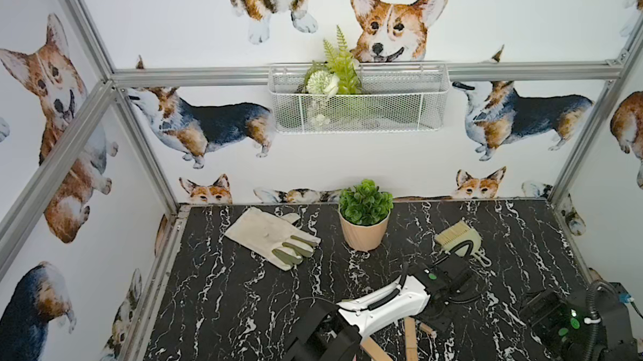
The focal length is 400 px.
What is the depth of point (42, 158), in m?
0.73
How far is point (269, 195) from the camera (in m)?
1.25
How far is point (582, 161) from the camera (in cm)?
112.8
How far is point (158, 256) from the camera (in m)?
1.18
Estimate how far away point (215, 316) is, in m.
1.00
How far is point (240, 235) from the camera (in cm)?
116.9
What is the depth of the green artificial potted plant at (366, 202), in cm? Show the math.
Physical size ≈ 12.0 cm
Opposite edges: (366, 179), (366, 225)
Size in pixels = 225 − 179 = 46 px
Distance = focal length × physical size ÷ size in pixels = 400 × 12.0 ÷ 46 = 104.3 cm
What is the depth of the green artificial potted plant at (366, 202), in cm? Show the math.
Physical size ≈ 14.3 cm
Opposite edges: (338, 202), (393, 202)
Size in pixels = 393 − 338 = 55 px
Distance = focal length × physical size ÷ size in pixels = 400 × 14.3 ÷ 55 = 104.0 cm
